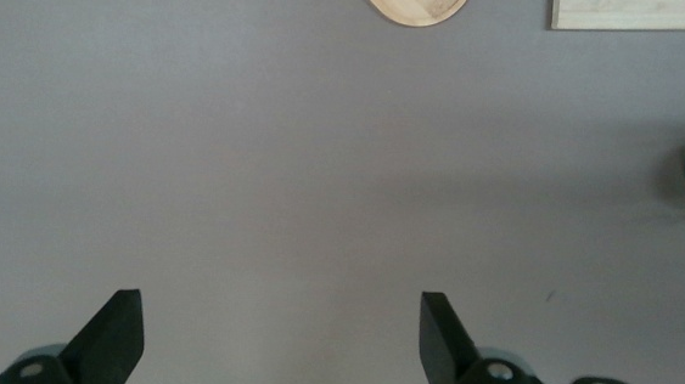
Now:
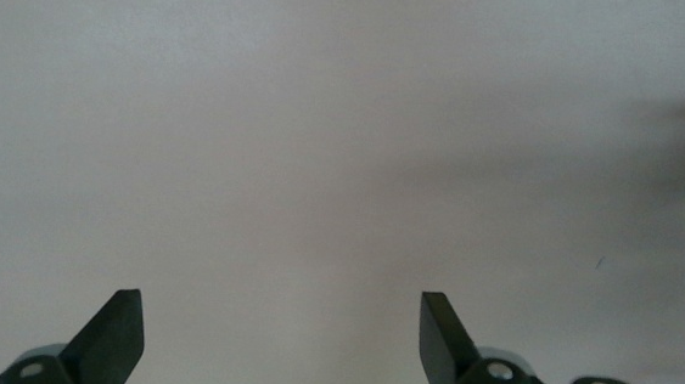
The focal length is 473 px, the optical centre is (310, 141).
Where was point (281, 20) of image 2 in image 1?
[252, 37]
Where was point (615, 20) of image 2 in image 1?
[573, 60]
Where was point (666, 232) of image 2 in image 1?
[614, 269]
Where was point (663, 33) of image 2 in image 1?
[618, 76]
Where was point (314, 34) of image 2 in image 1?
[283, 54]
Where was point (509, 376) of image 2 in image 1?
on the gripper
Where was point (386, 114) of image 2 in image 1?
[348, 137]
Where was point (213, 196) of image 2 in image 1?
[174, 206]
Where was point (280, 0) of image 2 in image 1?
[251, 19]
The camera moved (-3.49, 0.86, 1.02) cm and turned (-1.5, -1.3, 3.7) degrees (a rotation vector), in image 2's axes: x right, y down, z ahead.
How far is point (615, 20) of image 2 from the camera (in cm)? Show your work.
Match in image 1: (573, 60)
Lens distortion: small
Without the rotation = (573, 60) rotated by (1.5, 1.3, -3.7) degrees = (582, 29)
Shift in x = 582 - 615 = -33 px
Pixels from centre = 582 - 310 = 272 px
Depth = (focal length · move right - pixels from centre · move ahead) / shift = (473 · (-3.49) - 272 · 1.02) / (-33) = (-1650.77 - 277.44) / (-33) = -1928.21 / (-33) = 58.4 cm
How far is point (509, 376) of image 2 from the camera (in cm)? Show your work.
Match in image 1: it moves with the camera, so can't triangulate
Depth by eye ≈ 10.3 cm
